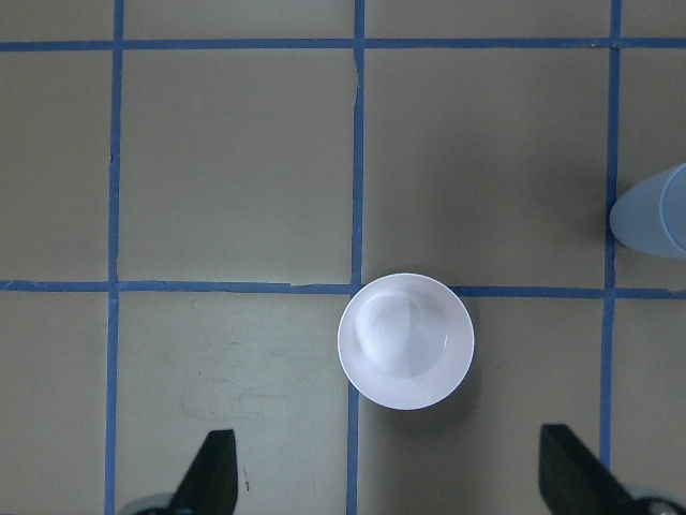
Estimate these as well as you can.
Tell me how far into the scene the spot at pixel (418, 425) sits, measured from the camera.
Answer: 48 cm.
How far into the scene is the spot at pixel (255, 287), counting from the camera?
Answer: 48 cm.
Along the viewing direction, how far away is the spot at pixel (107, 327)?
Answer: 49 cm.
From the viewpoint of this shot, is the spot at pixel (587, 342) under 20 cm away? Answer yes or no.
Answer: No.
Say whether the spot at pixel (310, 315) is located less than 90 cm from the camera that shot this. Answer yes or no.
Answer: Yes.
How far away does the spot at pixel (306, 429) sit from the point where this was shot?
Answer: 48 cm.
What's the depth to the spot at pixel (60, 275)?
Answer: 49 cm.
